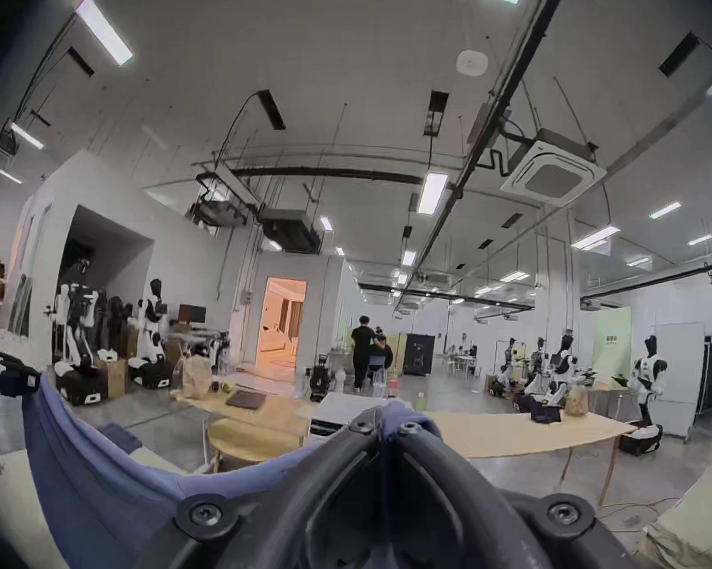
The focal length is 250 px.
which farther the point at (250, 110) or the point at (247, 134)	the point at (247, 134)
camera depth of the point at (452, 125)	4.01 m
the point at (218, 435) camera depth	1.41 m
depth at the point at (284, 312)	6.60 m
